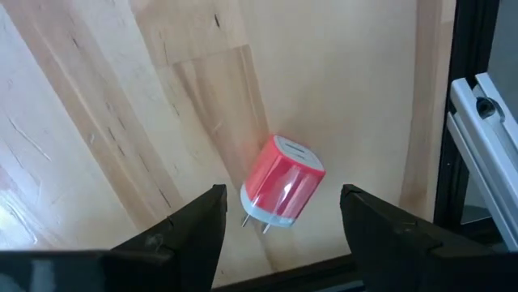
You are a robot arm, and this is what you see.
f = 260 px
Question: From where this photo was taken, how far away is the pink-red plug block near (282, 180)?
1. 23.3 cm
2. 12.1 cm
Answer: 2

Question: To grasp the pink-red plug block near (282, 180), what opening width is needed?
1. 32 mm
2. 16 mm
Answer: 1

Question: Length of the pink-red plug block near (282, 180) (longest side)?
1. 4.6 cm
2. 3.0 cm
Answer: 1

